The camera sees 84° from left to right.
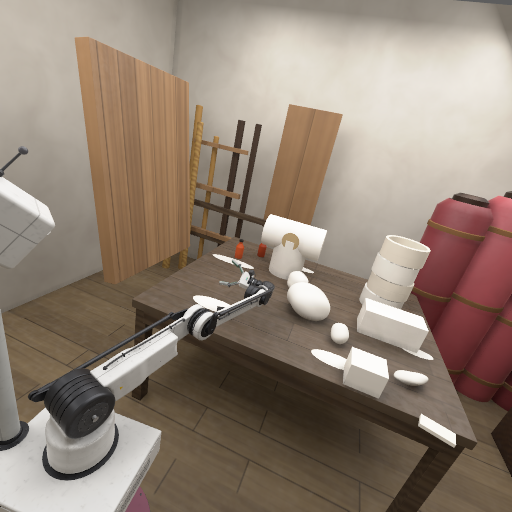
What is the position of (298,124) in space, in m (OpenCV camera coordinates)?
(0.398, -1.230, 2.644)

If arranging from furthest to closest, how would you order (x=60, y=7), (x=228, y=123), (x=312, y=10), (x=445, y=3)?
1. (x=228, y=123)
2. (x=312, y=10)
3. (x=445, y=3)
4. (x=60, y=7)

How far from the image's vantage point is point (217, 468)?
1548 millimetres

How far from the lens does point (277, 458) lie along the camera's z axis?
5.455ft

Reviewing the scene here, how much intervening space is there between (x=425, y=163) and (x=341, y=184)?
77.5 cm

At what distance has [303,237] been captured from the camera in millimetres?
2019

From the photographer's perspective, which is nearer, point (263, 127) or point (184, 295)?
point (184, 295)

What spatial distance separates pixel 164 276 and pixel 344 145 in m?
2.420

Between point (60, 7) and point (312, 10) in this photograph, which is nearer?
point (60, 7)

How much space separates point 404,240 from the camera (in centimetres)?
199.0

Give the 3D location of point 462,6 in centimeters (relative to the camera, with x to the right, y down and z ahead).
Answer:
(166.0, -200.6, 227.2)

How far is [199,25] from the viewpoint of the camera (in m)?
2.957

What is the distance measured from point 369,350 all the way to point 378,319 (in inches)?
7.43

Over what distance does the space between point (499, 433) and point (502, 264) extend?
1243mm

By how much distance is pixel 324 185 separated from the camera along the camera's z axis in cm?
303.3

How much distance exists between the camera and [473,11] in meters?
2.261

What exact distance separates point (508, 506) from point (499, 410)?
938 millimetres

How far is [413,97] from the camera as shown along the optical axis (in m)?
2.553

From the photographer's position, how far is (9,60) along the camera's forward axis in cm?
180.7

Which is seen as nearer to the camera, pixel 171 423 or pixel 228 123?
pixel 171 423

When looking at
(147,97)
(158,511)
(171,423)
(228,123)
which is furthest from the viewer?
(228,123)

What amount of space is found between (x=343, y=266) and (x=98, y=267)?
2.717m

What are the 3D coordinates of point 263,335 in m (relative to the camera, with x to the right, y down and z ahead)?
(0.039, 0.417, 1.482)
